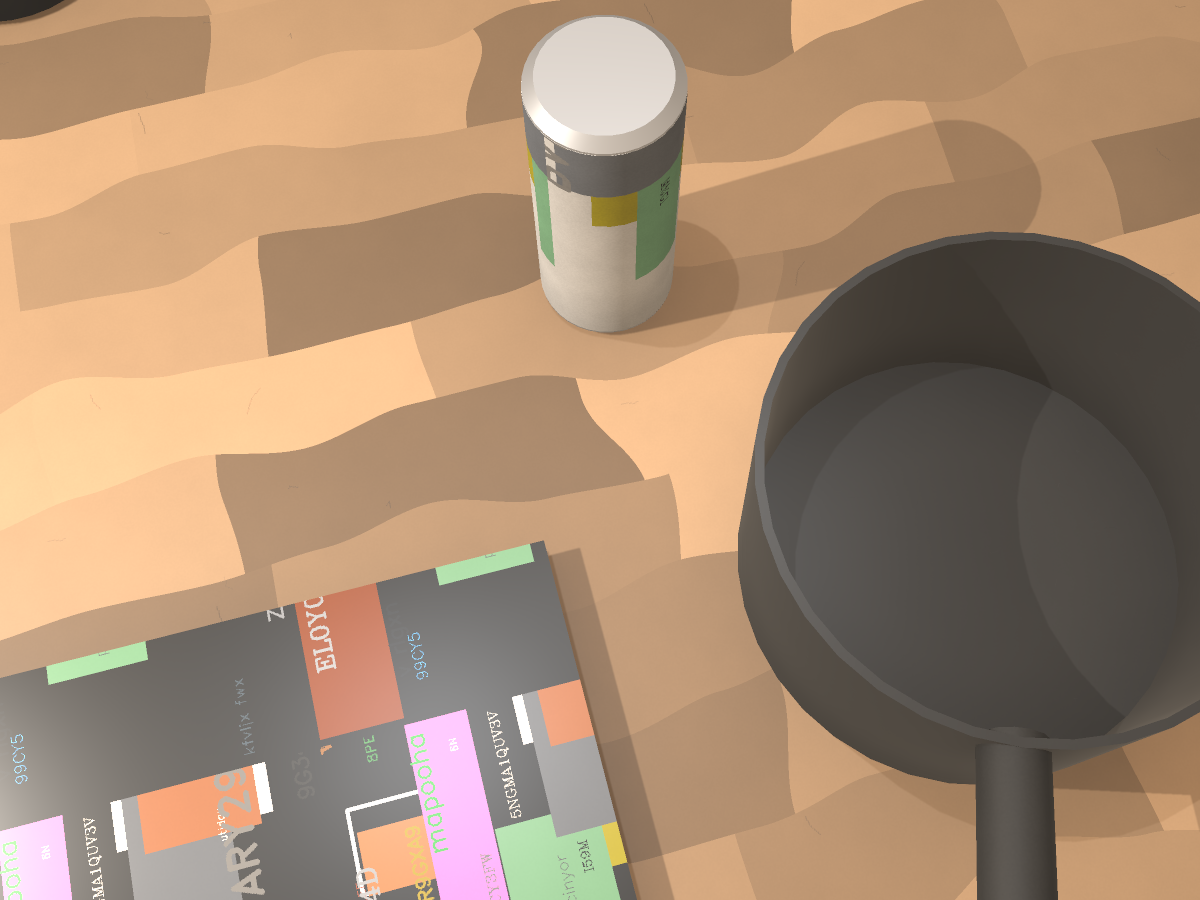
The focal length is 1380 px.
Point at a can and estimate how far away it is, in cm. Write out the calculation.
Pixel: (605, 167)
Edges: (530, 173), (680, 173)
Span in the image = 680 - 530 = 150 px
Actual span ≈ 5.0 cm
Distance = focal length × actual span / span in the image = 1380 × 5.0 / 150 = 46.0 cm
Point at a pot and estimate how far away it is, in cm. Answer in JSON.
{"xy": [984, 522], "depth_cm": 51.6}
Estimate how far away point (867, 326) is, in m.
0.492
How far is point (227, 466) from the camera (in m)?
0.532
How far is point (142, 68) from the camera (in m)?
0.599
